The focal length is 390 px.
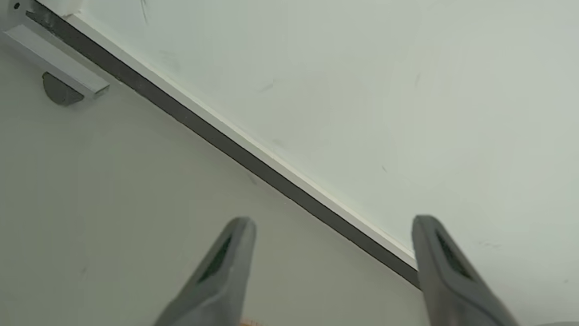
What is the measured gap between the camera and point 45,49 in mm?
681

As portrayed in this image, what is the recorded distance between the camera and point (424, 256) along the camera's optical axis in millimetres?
89

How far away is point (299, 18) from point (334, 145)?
0.24 meters

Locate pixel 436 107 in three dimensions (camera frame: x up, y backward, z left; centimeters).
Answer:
(10.0, -68.5, -26.5)

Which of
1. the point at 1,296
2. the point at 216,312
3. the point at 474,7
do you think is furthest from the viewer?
the point at 474,7

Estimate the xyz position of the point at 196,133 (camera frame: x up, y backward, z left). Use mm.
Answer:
(62, -852, 194)

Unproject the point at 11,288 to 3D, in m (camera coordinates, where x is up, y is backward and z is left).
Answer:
(-0.154, -0.483, 0.337)

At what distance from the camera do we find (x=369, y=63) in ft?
2.24

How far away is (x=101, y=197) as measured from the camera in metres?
0.63

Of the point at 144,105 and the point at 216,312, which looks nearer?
the point at 216,312

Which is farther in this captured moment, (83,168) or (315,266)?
(315,266)

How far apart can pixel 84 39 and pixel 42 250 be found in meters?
0.45

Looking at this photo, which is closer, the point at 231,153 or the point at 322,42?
the point at 322,42

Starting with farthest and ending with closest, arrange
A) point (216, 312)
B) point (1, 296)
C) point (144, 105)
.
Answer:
point (144, 105) → point (1, 296) → point (216, 312)

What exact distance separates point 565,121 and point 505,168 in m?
0.13

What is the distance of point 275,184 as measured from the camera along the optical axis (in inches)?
33.67

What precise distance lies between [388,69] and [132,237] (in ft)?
1.66

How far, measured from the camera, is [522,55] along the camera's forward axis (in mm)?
606

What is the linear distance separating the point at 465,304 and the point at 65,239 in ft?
1.98

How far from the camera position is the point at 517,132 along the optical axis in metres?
0.66

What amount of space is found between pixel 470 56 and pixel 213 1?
448 mm

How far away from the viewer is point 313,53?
703 millimetres

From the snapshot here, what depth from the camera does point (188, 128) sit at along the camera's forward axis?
85.0 cm
